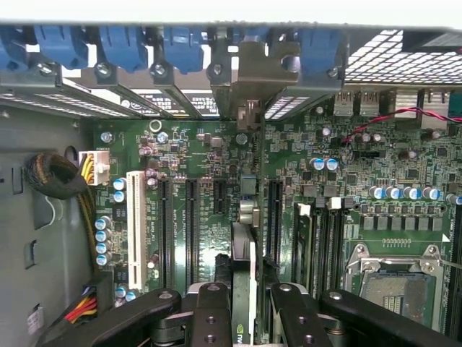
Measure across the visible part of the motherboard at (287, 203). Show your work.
True span ≈ 27.6 cm
Endpoints: (95, 187), (455, 217)
Apparent span = √((455 - 95)² + (217 - 187)²) = 361 px
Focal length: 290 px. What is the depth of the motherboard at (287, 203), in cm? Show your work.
Distance = focal length · true span / apparent span = 290 · 27.6 / 361 = 22.2 cm
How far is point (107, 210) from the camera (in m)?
0.21
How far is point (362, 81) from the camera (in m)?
0.17
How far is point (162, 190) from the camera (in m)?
0.21
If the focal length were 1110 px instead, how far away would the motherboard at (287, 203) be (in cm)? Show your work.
Distance = focal length · true span / apparent span = 1110 · 27.6 / 361 = 84.9 cm
